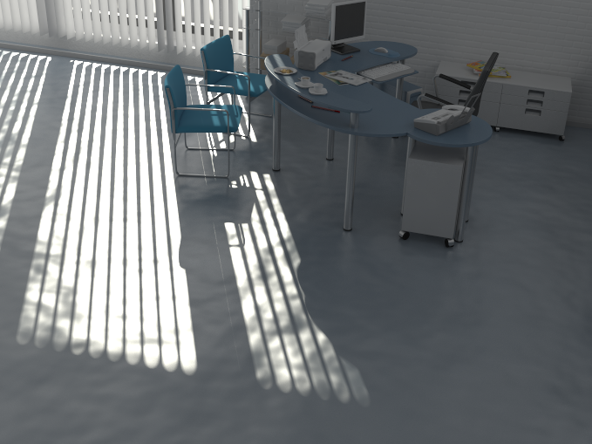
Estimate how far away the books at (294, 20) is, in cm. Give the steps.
Opposite edges: (281, 20), (306, 21)
Real size ≈ 23.3 cm
Size in the image = √((306 − 281)² + (21 − 20)²) = 25 px
Focal length ≈ 770 px
Distance from the camera = focal length × real size / size in the image = 770 × 23.3 / 25 = 717.6 cm
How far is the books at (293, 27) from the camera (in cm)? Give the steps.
Opposite edges: (281, 28), (306, 28)
Real size ≈ 23.3 cm
Size in the image = 306 − 281 = 25 px
Distance from the camera = focal length × real size / size in the image = 770 × 23.3 / 25 = 717.6 cm
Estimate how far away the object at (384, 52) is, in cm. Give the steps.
Opposite edges: (371, 49), (399, 56)
Real size ≈ 24.9 cm
Size in the image = √((399 − 371)² + (56 − 49)²) = 29 px
Distance from the camera = focal length × real size / size in the image = 770 × 24.9 / 29 = 661.1 cm
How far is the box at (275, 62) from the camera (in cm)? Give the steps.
Opposite edges: (260, 63), (292, 61)
Real size ≈ 31.1 cm
Size in the image = √((292 − 260)² + (63 − 61)²) = 32 px
Distance from the camera = focal length × real size / size in the image = 770 × 31.1 / 32 = 748.3 cm
